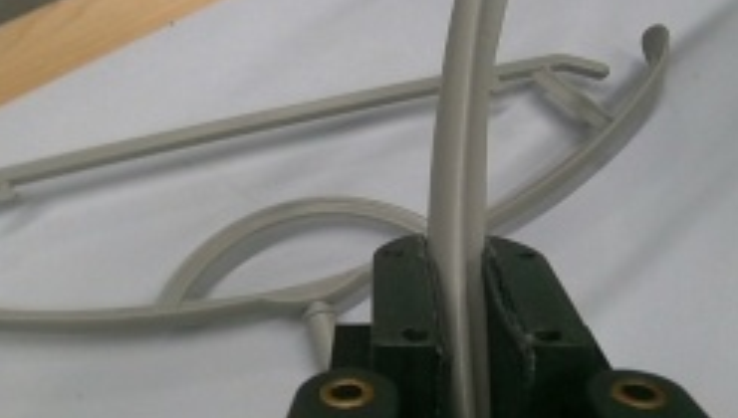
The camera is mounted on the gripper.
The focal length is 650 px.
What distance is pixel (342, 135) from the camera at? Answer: 31.7 centimeters
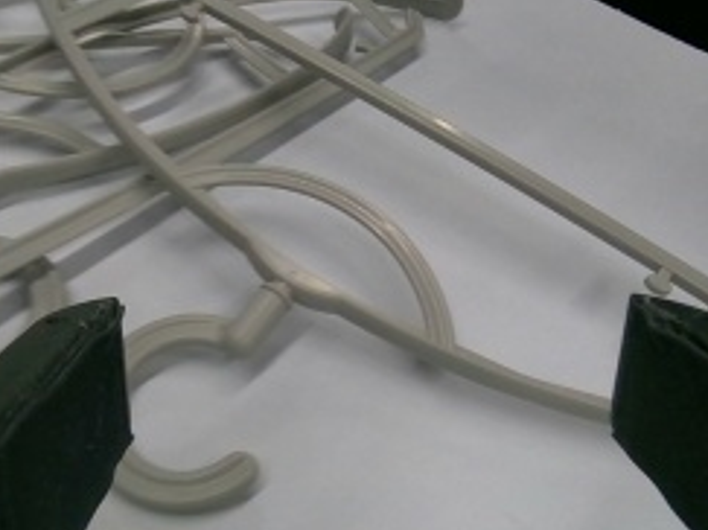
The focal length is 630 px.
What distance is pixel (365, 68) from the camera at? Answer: 35.1 centimeters
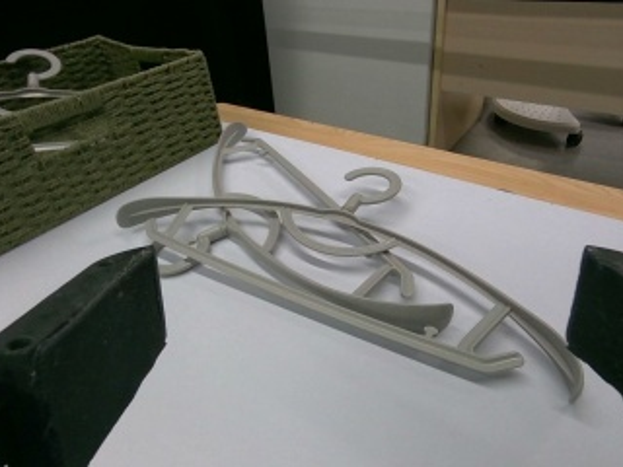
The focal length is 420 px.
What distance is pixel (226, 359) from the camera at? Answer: 30.1 centimeters
